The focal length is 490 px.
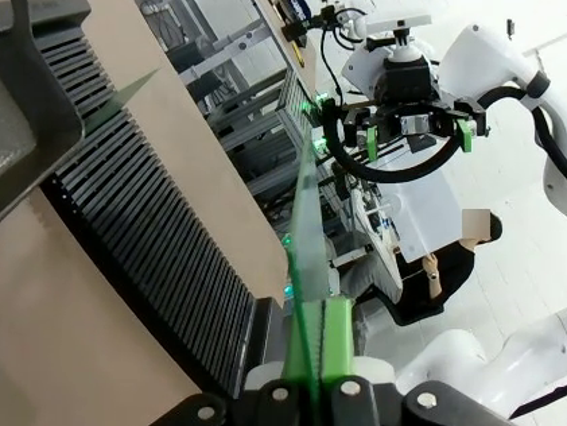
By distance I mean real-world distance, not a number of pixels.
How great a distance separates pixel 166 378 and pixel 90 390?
0.340 ft

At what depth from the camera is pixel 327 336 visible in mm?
136

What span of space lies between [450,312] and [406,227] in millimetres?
1635

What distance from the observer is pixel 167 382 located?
438 millimetres

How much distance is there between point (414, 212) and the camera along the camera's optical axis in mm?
2527

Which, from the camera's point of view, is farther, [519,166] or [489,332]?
[519,166]

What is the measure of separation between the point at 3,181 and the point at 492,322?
3840mm

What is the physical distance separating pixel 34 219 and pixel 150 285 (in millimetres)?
129

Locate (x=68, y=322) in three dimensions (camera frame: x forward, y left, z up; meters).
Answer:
(0.356, 0.171, -0.087)

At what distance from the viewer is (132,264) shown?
43.6cm

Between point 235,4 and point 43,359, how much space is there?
11.375ft

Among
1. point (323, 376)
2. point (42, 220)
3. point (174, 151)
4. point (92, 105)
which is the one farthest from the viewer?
point (174, 151)

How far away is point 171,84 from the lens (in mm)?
737

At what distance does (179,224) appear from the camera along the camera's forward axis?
54.7cm

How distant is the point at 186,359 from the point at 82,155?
21.9 cm

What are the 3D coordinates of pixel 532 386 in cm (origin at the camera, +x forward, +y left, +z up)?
(67.0, -39.0, -27.8)

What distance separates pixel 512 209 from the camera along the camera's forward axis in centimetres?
425.4

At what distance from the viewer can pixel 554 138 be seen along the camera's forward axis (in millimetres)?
619

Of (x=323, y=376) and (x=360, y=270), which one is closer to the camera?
(x=323, y=376)

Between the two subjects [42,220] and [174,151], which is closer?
[42,220]

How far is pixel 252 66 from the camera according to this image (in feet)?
11.692

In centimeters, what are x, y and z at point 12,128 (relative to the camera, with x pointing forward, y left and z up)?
(35.9, 22.5, 6.8)

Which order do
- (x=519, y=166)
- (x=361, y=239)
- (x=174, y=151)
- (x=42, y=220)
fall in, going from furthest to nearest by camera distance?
(x=519, y=166) > (x=361, y=239) > (x=174, y=151) > (x=42, y=220)
